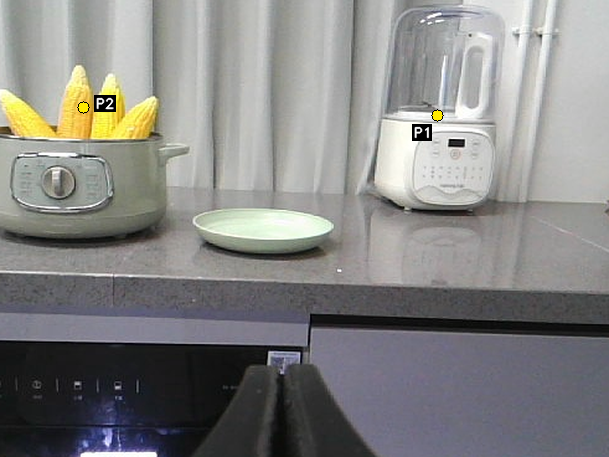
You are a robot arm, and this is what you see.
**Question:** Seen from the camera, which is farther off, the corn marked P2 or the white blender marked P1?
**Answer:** the white blender

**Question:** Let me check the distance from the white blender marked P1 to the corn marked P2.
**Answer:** 62.1 cm

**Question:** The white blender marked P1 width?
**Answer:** 21.5 cm

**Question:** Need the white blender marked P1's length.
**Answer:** 36.4 cm

